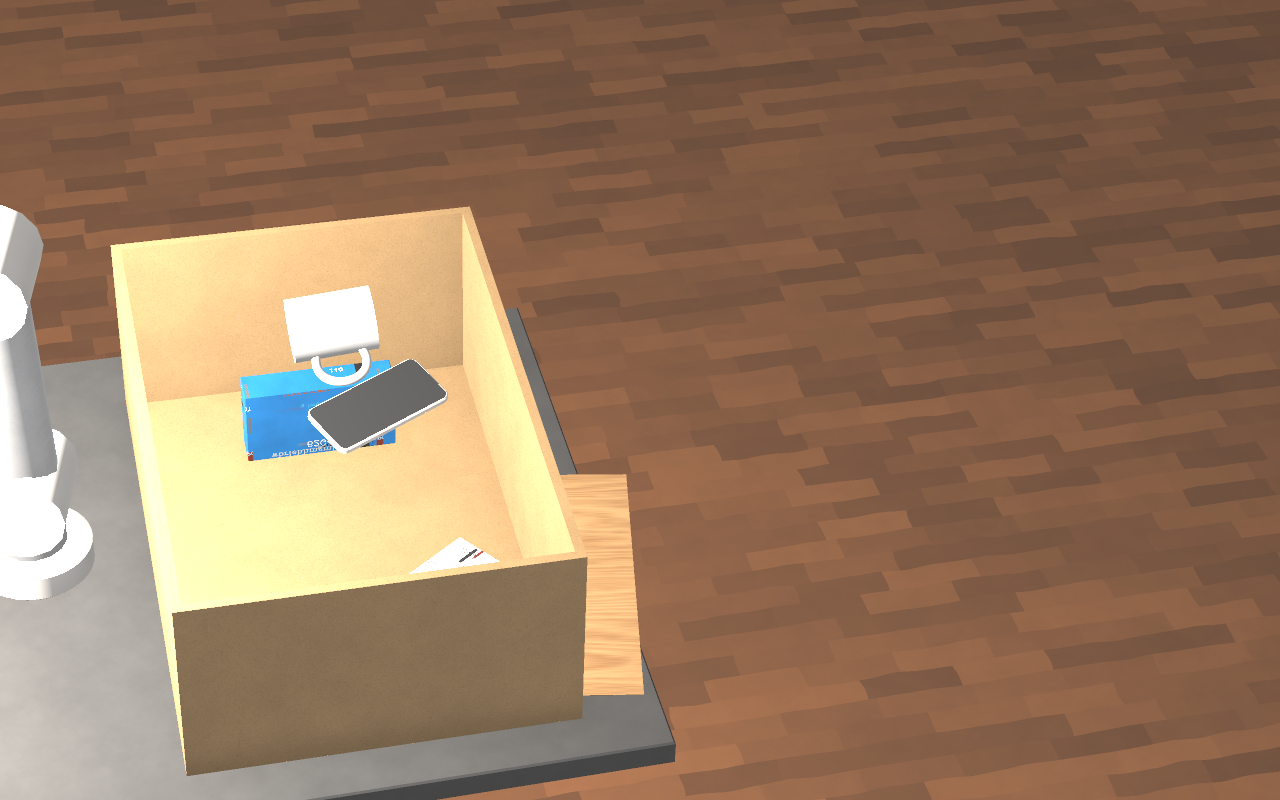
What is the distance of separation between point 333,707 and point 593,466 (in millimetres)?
1465

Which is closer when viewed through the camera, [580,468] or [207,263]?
[207,263]

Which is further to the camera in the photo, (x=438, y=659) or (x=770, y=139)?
(x=770, y=139)

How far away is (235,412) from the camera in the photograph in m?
3.271

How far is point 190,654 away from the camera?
2.733 metres

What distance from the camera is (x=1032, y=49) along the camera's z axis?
5212mm

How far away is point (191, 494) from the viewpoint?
10.359ft

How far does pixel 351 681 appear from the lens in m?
2.805

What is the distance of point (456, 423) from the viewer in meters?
3.270

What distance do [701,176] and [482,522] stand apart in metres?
1.813

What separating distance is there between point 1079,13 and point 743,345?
1.224 m

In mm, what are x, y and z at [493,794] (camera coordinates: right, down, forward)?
(-190, 513, 3731)

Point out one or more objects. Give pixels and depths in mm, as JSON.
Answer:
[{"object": "phone", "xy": [377, 406], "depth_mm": 3138}]

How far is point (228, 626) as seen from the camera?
2.722m

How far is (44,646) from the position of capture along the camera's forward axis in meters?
2.967

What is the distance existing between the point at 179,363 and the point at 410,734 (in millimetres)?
613

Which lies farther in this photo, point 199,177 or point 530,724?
point 199,177

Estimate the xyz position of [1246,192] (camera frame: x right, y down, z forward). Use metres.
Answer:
(1.030, -0.352, 4.877)
